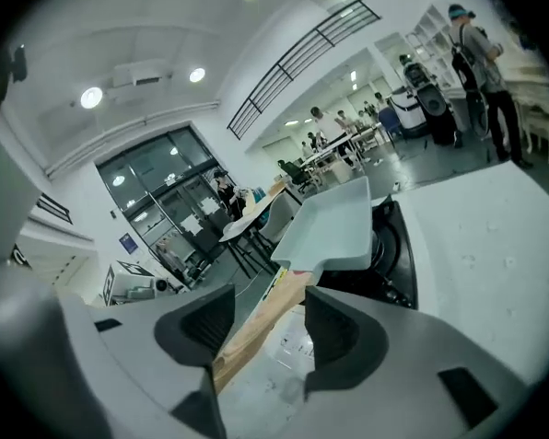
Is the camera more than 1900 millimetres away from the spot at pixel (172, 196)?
yes

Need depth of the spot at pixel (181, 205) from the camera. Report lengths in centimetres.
381 centimetres

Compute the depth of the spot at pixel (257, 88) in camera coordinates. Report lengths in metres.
3.62 metres

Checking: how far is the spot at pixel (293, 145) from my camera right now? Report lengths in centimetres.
736 centimetres

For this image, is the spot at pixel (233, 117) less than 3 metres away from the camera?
no

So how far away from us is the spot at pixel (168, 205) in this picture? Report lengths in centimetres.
354 centimetres

